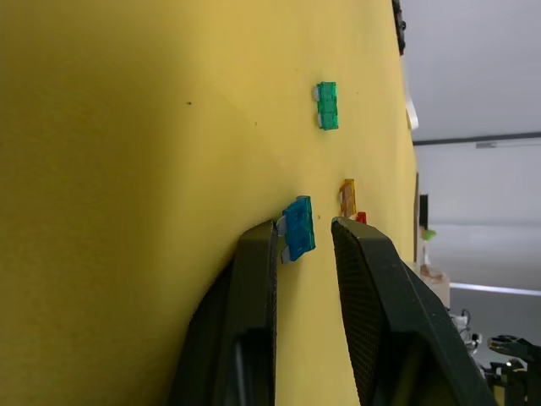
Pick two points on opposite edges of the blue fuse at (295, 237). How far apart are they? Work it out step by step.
Physical span ≈ 1.7 cm
Edges: (292, 203), (298, 258)
Span in pixels = √((298 - 292)² + (258 - 203)²) = 55 px
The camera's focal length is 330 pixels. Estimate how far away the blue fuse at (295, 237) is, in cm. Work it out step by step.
Distance = focal length × physical span / span in pixels = 330 × 1.7 / 55 = 10.2 cm
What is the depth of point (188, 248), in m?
0.067
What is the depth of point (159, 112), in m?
0.061
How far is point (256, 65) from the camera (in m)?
0.091
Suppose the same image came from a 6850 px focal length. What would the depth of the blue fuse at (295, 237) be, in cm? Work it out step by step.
Distance = focal length × physical span / span in pixels = 6850 × 1.7 / 55 = 211.7 cm
